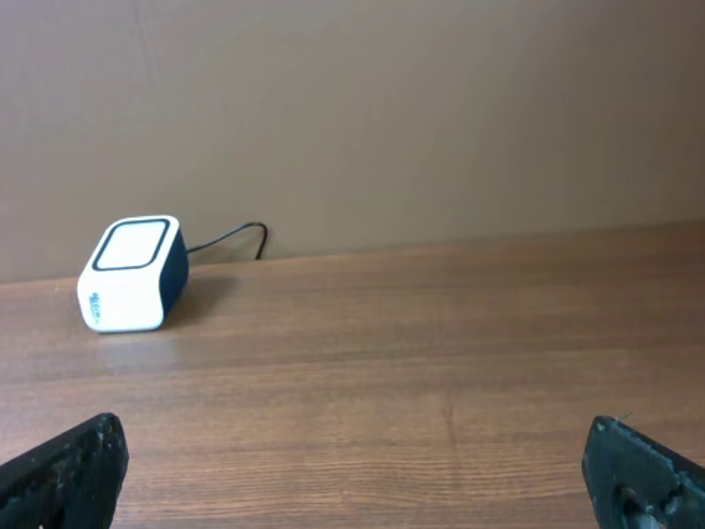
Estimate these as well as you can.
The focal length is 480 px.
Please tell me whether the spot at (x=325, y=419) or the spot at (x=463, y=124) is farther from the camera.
spot at (x=463, y=124)
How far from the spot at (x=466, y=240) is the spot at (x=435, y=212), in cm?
5.9
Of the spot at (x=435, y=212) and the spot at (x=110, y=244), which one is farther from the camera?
spot at (x=435, y=212)
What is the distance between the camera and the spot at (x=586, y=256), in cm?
56.1
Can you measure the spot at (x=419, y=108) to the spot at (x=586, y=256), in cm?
26.5
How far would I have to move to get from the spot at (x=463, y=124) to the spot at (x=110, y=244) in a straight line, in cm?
42.9
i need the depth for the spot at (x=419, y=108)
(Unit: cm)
56.5
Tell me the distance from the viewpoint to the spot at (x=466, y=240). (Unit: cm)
63.6
